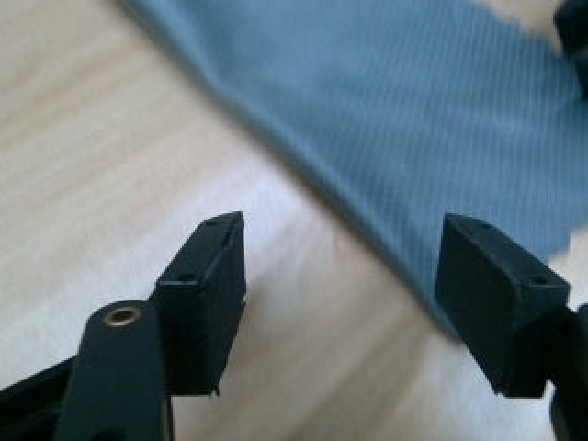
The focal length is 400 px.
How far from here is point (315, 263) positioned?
12.1 cm

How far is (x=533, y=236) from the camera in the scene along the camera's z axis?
126 mm

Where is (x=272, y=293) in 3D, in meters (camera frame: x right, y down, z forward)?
(-0.006, 0.021, 0.117)

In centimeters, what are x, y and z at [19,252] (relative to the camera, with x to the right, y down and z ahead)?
(-8.2, 1.0, 12.1)

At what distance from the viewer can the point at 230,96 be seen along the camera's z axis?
0.484 ft

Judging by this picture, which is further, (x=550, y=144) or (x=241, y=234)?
(x=550, y=144)

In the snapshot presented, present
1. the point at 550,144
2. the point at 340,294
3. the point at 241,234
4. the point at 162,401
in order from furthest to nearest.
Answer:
1. the point at 550,144
2. the point at 340,294
3. the point at 241,234
4. the point at 162,401

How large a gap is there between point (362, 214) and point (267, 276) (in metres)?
0.037

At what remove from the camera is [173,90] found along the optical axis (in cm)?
15.2

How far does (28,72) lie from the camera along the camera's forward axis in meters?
0.154

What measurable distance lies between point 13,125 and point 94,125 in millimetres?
28

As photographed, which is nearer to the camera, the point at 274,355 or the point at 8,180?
the point at 274,355

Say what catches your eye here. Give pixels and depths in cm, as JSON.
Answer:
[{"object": "cloth", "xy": [429, 111], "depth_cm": 14.9}]

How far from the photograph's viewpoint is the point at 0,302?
114mm

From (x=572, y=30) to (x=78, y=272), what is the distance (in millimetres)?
192

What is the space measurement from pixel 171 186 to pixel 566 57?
16.6cm

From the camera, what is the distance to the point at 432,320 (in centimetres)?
11.4

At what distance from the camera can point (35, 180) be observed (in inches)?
5.20
